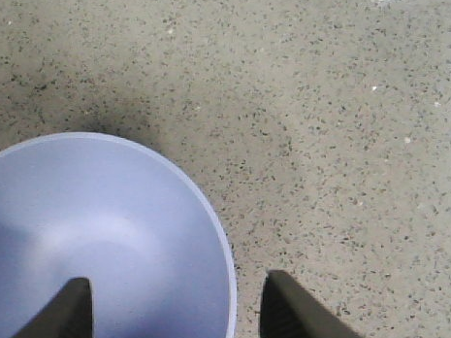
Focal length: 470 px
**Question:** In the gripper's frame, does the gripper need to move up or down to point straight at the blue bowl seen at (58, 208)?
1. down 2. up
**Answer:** 1

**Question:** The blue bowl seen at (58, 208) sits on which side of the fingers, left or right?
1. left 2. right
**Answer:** 1

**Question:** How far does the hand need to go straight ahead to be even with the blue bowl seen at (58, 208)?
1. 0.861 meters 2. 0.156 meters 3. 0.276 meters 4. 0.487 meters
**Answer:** 2

